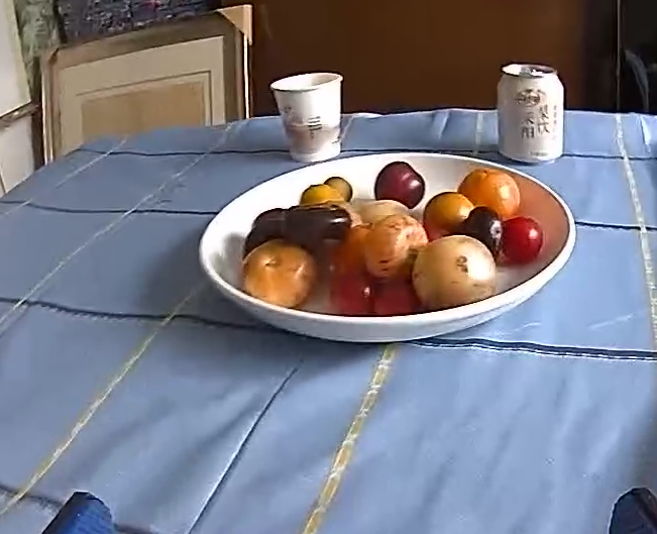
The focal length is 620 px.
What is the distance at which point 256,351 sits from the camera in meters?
0.368

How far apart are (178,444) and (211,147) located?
49.8cm

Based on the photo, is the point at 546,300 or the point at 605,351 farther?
the point at 546,300

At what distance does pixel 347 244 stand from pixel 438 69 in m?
1.114

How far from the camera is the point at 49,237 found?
574mm

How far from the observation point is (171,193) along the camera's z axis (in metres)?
0.632

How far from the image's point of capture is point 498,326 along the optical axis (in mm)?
364

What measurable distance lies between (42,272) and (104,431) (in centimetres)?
24.2

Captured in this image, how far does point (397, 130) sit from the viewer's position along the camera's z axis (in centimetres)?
70.2

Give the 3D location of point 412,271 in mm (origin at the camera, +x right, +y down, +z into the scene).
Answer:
(46, 2, 343)

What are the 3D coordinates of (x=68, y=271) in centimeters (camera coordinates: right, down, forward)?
(-22.4, 0.0, 50.2)

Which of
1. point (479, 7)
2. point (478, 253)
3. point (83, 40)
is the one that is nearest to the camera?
point (478, 253)

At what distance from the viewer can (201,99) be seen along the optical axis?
4.929 ft

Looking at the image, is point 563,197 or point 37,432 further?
point 563,197

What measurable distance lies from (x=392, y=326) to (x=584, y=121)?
0.443 meters

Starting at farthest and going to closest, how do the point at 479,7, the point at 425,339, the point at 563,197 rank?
the point at 479,7
the point at 563,197
the point at 425,339

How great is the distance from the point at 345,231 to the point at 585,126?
386 millimetres

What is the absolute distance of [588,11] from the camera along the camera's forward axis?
1205 millimetres

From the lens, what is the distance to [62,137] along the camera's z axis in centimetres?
164.5

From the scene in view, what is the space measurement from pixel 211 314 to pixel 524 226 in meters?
0.215

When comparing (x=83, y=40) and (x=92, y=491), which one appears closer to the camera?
(x=92, y=491)

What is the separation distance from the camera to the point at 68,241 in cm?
56.0

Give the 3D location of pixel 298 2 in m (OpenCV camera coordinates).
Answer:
(-0.079, -0.643, 1.417)
